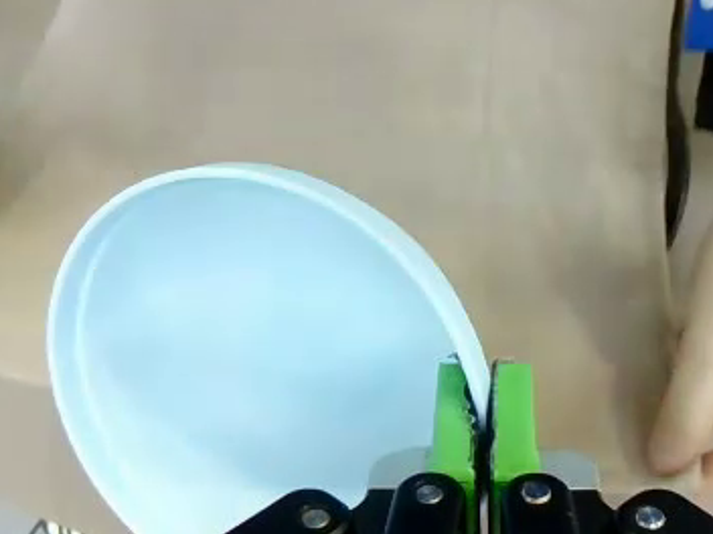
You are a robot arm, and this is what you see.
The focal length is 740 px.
Which is closest to the camera between the spot at pixel (438, 496) and the spot at pixel (369, 142)?
the spot at pixel (438, 496)

What's the range from the camera to the spot at pixel (173, 73) (centimetres)?
approx. 46.9 cm

How far does the camera sit from the spot at pixel (377, 290) (centimetres)?
approx. 15.3 cm

